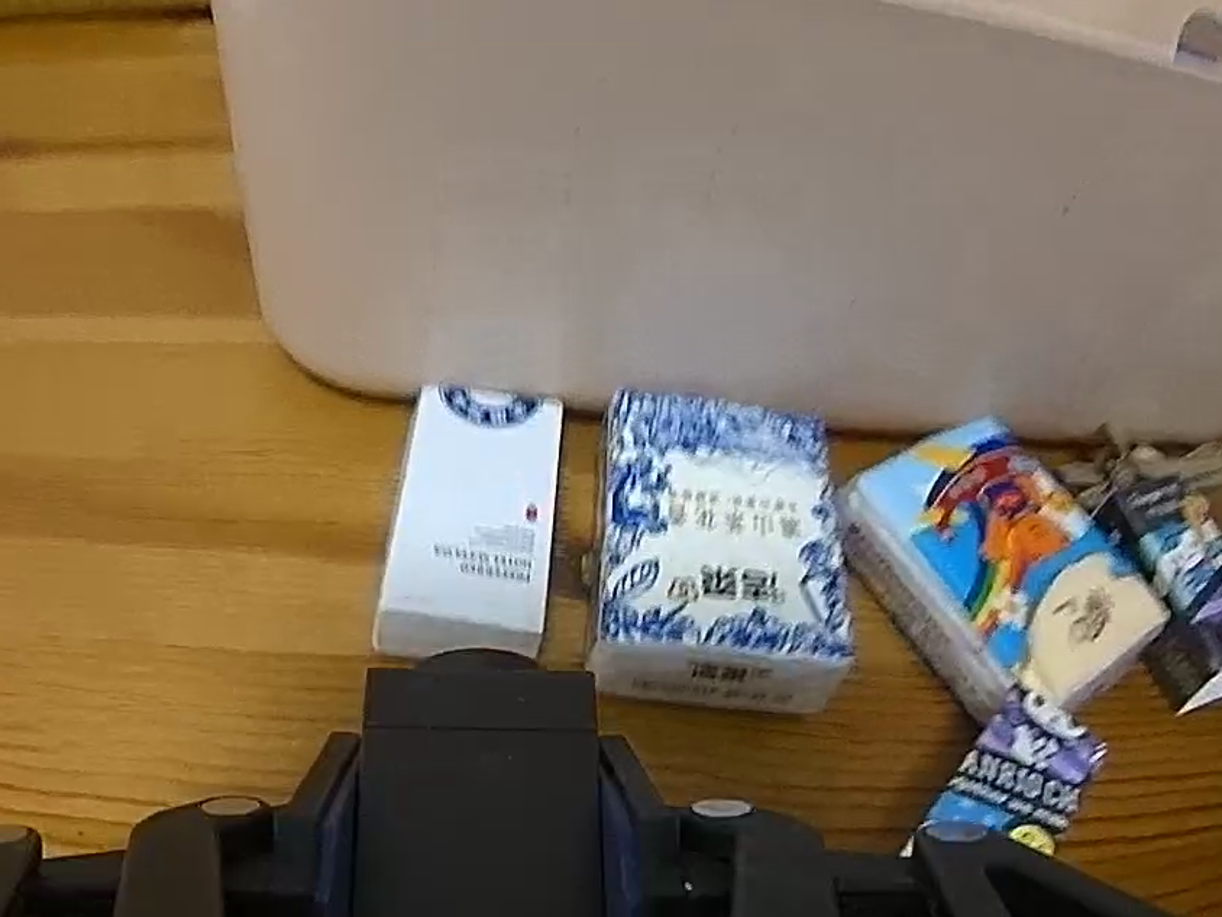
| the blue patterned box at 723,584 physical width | 2 inches |
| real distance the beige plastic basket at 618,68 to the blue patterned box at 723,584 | 4 inches |
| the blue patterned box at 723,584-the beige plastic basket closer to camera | The beige plastic basket |
